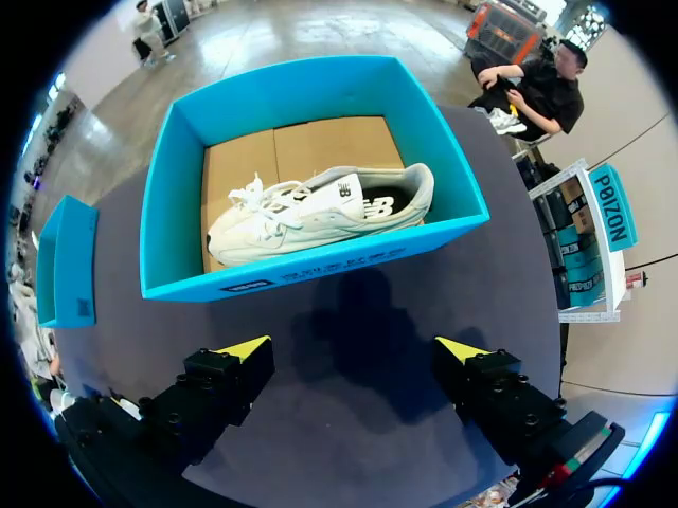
Q: Depth estimate for the spot at pixel (227, 125), please. No need to be exact.
A: 29 centimeters.
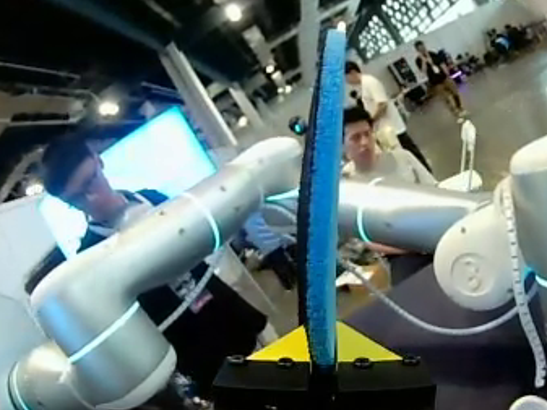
Q: Depth estimate for the spot at pixel (169, 101), please. No need to be exact.
A: 708 centimeters.
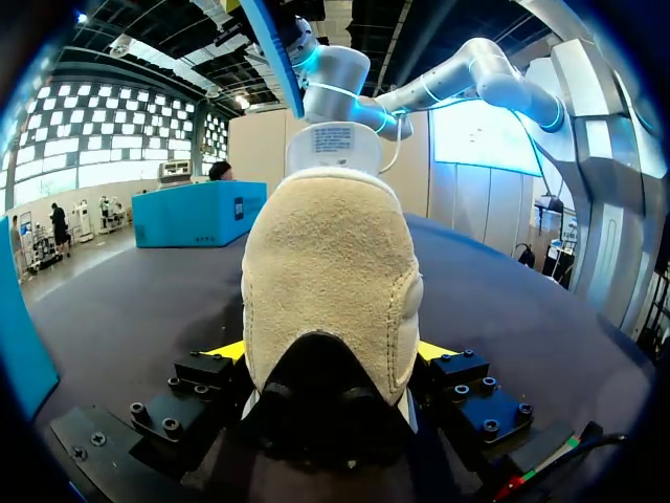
Q: Depth estimate for the spot at pixel (269, 168), please. No need to be exact.
A: 239 centimeters.
